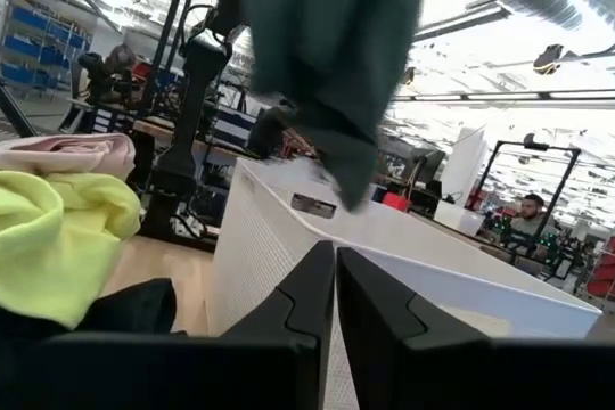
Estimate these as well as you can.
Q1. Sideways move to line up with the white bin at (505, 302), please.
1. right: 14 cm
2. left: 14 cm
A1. 1.

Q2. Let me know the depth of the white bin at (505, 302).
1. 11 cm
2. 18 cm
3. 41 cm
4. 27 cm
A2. 4.

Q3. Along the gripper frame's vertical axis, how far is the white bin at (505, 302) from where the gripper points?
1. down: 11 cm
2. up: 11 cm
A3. 1.

